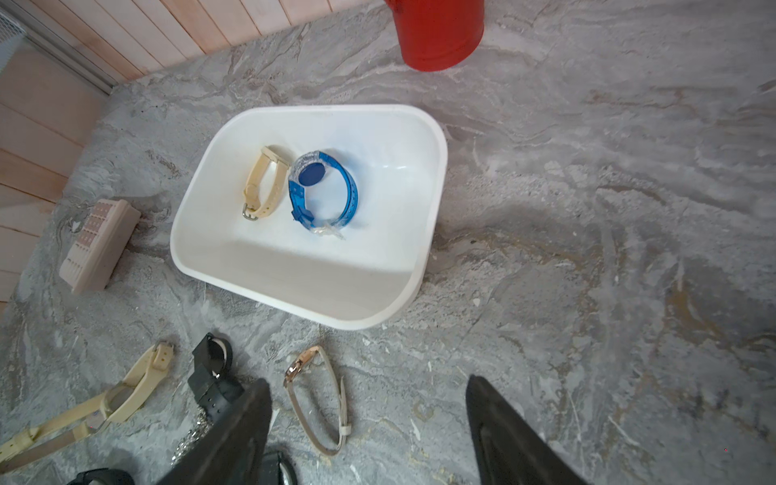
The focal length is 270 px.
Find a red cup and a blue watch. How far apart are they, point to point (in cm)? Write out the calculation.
Red cup: at (440, 27), depth ~ 26.0 cm
Blue watch: at (308, 169), depth ~ 27.9 cm
Difference across the image ~ 17.9 cm
Depth difference = 27.9 - 26.0 = 1.9 cm
Total distance = sqrt(difference across the image**2 + depth difference**2) = sqrt(17.9**2 + 1.9**2) = 18.0 cm
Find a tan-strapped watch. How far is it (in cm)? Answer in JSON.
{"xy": [308, 354], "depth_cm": 22.7}
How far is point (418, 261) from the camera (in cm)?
17.4
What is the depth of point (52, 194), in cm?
53.1
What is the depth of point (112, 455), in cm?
29.3
